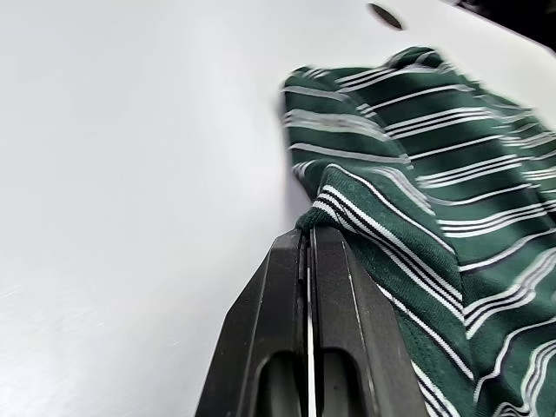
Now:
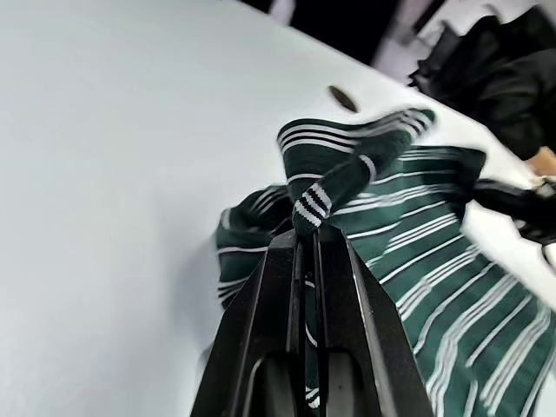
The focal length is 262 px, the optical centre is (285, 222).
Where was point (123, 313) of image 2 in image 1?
[185, 233]
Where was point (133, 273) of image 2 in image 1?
[188, 199]
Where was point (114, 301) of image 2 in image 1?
[175, 222]
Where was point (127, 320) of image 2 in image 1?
[189, 239]
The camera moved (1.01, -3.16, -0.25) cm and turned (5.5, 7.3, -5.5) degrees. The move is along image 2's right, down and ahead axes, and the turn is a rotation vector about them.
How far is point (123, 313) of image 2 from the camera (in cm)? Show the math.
Same point in image 1: (185, 233)
Lens distortion: small
Without the rotation = (185, 233) rotated by (-5.5, -7.3, 5.5) degrees = (142, 248)
Shift in y = 248 - 313 = -65 px
Pixels from centre = 248 - 222 = 26 px
Depth = (focal length * move down - pixels from centre * move ahead) / shift = (262 * (-3.16) - 26 * (-0.25)) / (-65) = (-827.92 - (-6.5)) / (-65) = -821.42 / (-65) = 12.6 cm
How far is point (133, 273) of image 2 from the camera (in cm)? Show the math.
Same point in image 1: (188, 199)
Lens distortion: small
Without the rotation = (188, 199) rotated by (-5.5, -7.3, 5.5) degrees = (150, 212)
Shift in y = 212 - 273 = -61 px
Pixels from centre = 212 - 222 = -10 px
Depth = (focal length * move down - pixels from centre * move ahead) / shift = (262 * (-3.16) - (-10) * (-0.25)) / (-61) = (-827.92 - 2.5) / (-61) = -830.42 / (-61) = 13.6 cm
